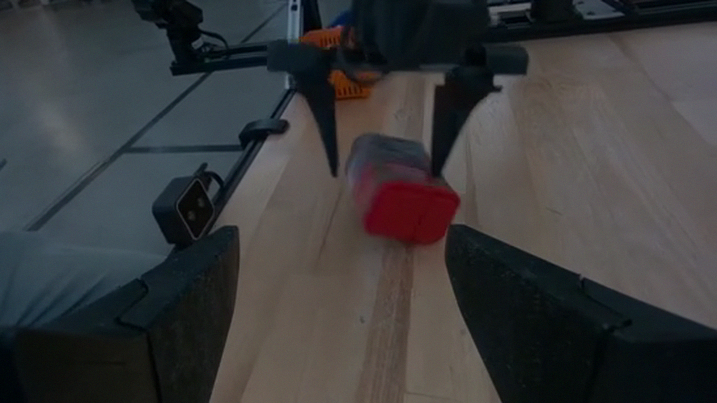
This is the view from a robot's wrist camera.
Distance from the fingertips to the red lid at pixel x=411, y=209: 0.210 m.
